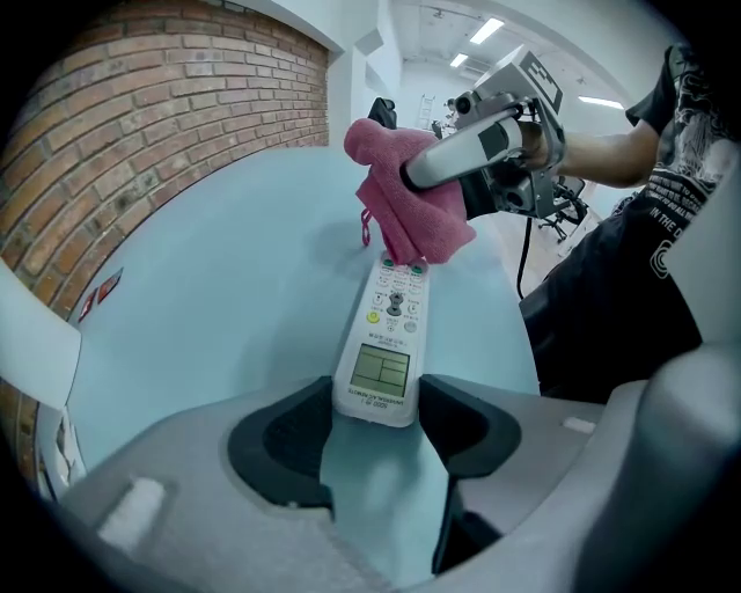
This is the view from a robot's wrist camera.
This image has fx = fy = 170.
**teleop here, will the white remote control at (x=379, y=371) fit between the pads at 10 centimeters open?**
Yes

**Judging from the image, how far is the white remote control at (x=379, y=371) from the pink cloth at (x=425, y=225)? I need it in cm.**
10.1 centimeters

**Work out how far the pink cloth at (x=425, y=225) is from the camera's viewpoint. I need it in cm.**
The pink cloth at (x=425, y=225) sits about 11.6 centimeters away.

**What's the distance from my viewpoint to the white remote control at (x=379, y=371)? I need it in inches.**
Maybe 3.7 inches.

